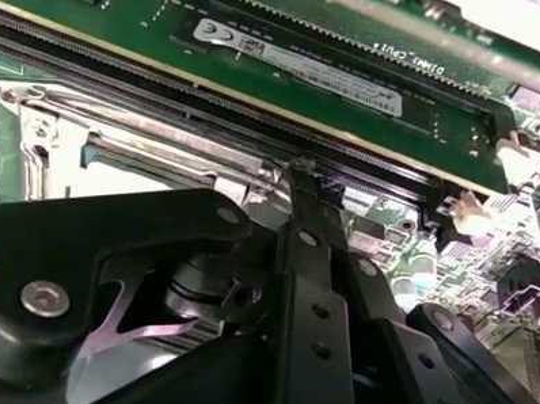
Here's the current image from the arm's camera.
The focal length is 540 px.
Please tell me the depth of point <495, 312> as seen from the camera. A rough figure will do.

19 cm.

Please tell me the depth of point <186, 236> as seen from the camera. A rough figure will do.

10 cm.

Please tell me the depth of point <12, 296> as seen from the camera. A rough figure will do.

7 cm.

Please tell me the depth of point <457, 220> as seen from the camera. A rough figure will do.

14 cm.

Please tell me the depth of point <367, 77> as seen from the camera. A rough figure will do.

12 cm.

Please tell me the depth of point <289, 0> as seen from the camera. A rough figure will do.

13 cm.

